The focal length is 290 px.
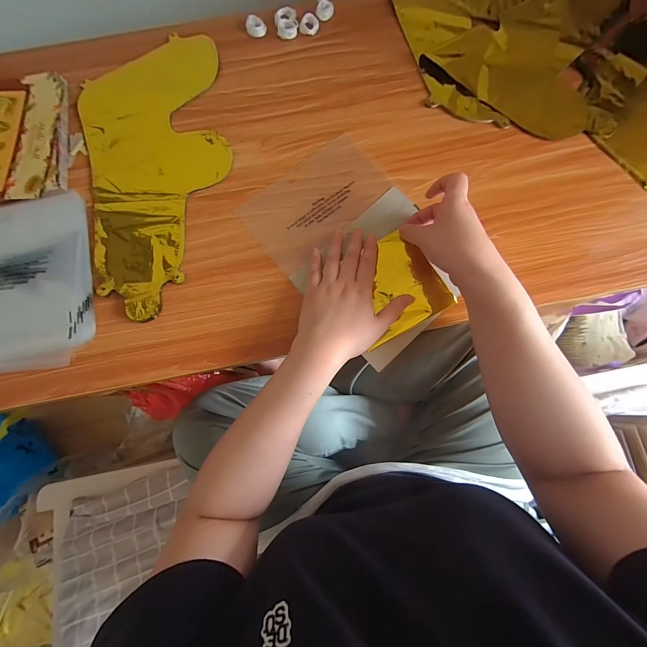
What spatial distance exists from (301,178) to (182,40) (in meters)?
0.27

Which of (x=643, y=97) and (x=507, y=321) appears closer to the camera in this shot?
(x=507, y=321)

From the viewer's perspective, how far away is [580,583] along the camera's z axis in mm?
182

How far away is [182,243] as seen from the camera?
0.39 m

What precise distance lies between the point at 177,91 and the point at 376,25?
1.051 feet

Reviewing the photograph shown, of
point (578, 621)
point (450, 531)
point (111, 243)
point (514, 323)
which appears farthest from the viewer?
point (111, 243)

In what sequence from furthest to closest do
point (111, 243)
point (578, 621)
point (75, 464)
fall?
point (75, 464) → point (111, 243) → point (578, 621)

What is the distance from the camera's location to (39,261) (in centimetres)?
37.7

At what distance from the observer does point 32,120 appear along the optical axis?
0.41 m

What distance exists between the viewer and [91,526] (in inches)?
23.66

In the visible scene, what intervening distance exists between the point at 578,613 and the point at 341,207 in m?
0.41

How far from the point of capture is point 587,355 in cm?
100.2

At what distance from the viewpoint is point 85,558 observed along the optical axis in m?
0.60

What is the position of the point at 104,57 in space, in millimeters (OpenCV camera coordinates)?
(-355, -432, 478)

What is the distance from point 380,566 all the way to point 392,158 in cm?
45.6

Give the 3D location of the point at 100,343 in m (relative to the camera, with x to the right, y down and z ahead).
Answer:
(-0.269, 0.024, 0.356)

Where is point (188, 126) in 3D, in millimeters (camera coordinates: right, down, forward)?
(-195, -283, 424)

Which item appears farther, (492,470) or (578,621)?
(492,470)

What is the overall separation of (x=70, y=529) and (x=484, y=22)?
118.7 centimetres

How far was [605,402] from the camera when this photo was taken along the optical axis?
646mm

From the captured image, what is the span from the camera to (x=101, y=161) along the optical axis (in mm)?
409

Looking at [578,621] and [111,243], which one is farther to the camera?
[111,243]

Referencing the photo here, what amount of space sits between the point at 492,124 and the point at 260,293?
40.4 centimetres
